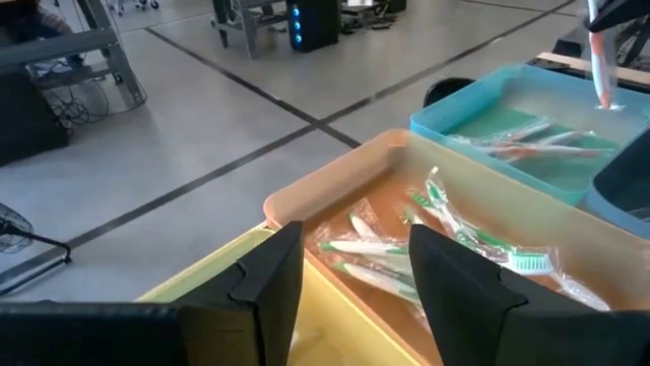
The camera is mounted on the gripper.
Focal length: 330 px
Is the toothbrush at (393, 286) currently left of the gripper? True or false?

False.

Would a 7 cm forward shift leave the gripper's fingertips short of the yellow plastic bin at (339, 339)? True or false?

True.

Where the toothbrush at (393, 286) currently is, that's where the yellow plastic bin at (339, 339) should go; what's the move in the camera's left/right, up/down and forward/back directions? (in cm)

4.4 cm to the right, 3.3 cm up and 2.1 cm forward.

